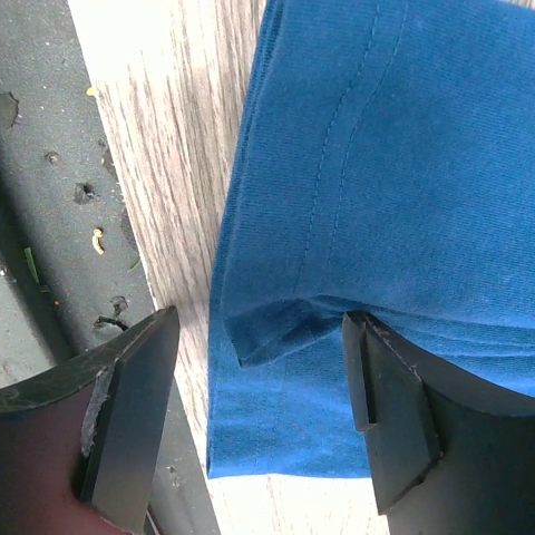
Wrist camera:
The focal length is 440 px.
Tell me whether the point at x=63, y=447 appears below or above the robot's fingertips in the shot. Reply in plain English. The point at x=63, y=447 appears below the robot's fingertips in the shot.
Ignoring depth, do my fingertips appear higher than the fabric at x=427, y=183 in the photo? No.
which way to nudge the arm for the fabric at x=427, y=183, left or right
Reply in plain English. Measured against the claw, the fabric at x=427, y=183 lies right.
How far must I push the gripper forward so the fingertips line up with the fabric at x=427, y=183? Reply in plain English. The fingertips would draw level with the fabric at x=427, y=183 after a forward move of 11 mm.
